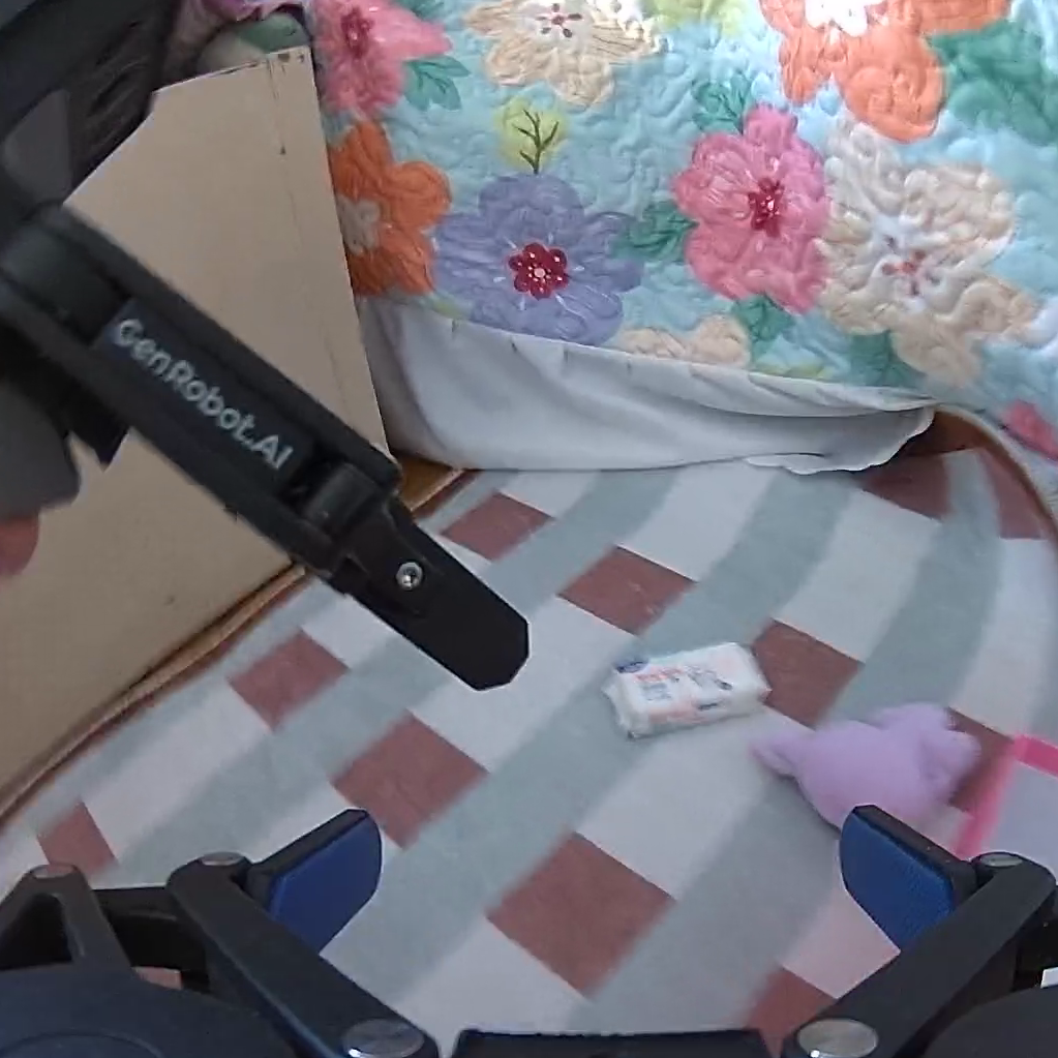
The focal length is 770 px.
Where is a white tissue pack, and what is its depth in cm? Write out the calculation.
Location: (687, 690)
Edge pixels: (612, 705), (762, 673)
Apparent span = √((762 − 612)² + (705 − 673)²) = 153 px
Physical span ≈ 9.1 cm
Depth = focal length × physical span ÷ apparent span = 770 × 9.1 ÷ 153 = 45.8 cm
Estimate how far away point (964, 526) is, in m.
0.511
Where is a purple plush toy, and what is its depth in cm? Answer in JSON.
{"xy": [877, 757], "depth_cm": 38.4}
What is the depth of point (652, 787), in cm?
42.5
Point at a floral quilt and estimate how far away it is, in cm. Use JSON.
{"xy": [824, 157], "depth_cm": 37.9}
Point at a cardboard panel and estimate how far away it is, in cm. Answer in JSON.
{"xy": [266, 240], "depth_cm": 44.4}
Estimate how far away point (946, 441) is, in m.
0.507
